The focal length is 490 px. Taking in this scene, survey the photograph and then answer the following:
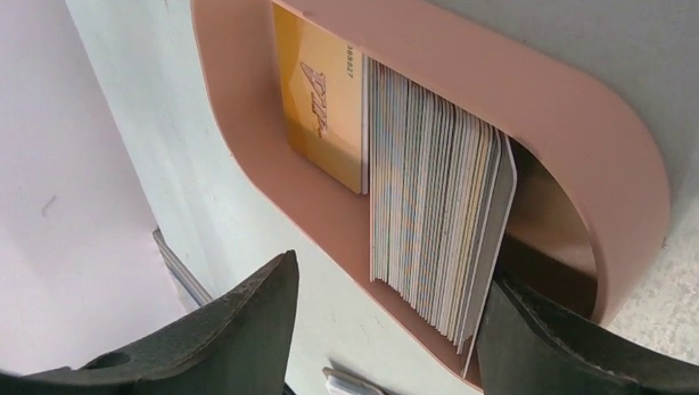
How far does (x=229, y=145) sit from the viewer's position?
24.0 cm

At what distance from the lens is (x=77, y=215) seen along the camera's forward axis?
2.472 feet

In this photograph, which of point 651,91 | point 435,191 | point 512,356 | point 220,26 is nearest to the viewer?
point 512,356

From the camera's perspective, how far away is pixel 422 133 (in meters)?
0.134

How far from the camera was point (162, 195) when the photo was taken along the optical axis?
2.159 feet

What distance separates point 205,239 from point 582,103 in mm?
522

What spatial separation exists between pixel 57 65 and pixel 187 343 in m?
0.689

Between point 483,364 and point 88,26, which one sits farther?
point 88,26

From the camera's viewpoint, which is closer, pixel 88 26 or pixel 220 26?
pixel 220 26

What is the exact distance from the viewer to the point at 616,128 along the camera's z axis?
0.358ft

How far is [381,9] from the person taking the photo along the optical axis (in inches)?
5.68

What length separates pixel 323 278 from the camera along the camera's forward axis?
1.118 feet

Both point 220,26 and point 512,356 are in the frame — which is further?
point 220,26

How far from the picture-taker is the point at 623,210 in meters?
0.101

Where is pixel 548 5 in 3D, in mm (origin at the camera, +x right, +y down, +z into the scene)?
(53, -51, 127)

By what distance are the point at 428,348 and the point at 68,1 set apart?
59.5 centimetres

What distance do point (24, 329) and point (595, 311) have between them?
0.888 meters

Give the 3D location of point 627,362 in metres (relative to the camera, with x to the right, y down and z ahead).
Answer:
(0.040, 0.023, 0.066)

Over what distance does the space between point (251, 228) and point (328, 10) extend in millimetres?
300

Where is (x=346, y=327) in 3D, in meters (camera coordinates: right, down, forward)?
(-0.001, 0.092, 0.348)

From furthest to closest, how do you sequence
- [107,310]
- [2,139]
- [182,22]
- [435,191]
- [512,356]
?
[107,310] → [2,139] → [182,22] → [435,191] → [512,356]

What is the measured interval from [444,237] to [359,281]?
0.059 m

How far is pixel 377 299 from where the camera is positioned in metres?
0.186
